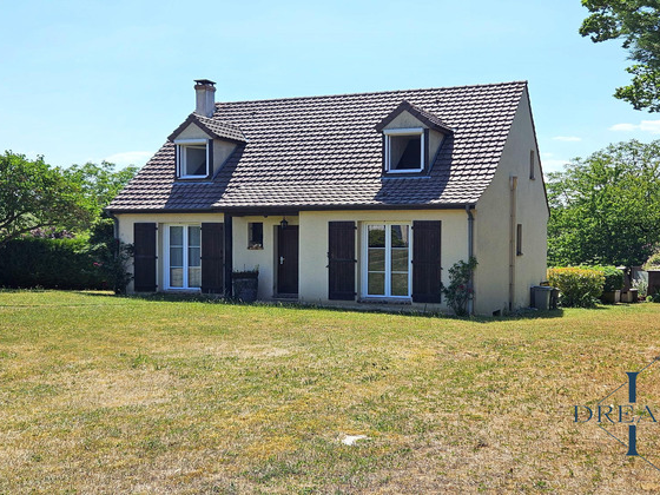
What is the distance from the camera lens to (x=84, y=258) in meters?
24.9

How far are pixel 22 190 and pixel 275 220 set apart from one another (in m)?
9.33

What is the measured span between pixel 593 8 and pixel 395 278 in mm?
7437

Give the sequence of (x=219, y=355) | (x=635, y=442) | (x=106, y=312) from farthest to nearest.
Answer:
(x=106, y=312), (x=219, y=355), (x=635, y=442)

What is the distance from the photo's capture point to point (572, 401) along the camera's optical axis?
758 centimetres

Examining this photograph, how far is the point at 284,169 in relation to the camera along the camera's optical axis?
20.5 meters

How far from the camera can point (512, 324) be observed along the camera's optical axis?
15.1 meters

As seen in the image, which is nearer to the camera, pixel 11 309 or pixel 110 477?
pixel 110 477

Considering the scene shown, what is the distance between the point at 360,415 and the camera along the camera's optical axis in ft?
22.8

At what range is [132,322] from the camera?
1379cm

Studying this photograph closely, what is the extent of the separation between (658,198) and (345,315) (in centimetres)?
2679

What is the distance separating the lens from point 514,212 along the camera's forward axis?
1966 cm

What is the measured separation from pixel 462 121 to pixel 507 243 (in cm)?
343

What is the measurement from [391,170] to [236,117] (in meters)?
6.99

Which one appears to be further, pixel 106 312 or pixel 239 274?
pixel 239 274

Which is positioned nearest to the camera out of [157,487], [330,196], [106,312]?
[157,487]

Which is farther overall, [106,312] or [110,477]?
[106,312]

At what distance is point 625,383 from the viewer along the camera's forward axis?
832 centimetres

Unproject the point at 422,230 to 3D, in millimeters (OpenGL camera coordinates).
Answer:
(2172, 402, -17284)

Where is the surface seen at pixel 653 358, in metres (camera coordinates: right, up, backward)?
(4.45, -1.53, -10.02)

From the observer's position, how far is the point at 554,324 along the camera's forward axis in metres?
15.0

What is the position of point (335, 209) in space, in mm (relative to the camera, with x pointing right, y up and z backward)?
(133, 935, -18057)

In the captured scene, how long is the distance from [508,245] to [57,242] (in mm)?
15193
